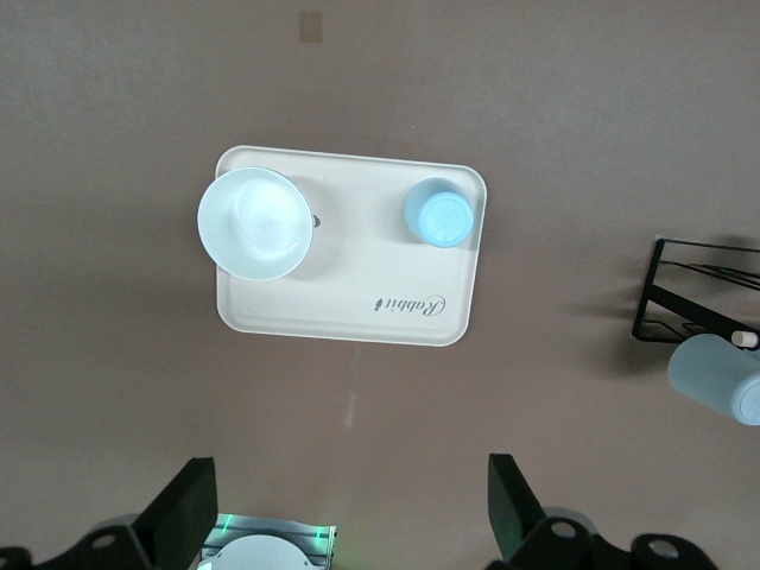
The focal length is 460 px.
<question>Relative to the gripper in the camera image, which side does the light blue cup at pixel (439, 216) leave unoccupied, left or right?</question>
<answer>Left.</answer>
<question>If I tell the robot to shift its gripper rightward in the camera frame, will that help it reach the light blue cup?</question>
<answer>Yes.</answer>
